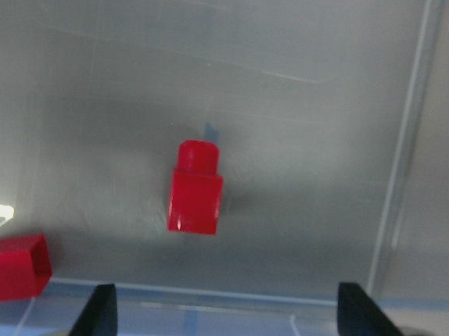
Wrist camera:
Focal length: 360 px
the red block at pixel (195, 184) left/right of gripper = left
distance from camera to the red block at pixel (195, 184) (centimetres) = 23
